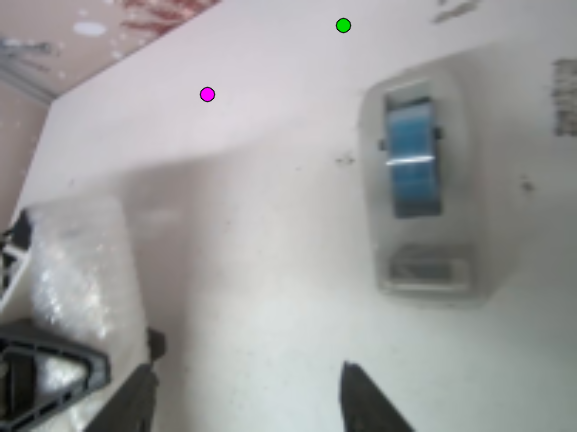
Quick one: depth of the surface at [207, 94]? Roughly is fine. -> 34 cm
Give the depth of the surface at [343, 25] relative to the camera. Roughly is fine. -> 27 cm
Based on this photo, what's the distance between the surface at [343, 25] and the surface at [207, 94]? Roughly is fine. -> 16 cm
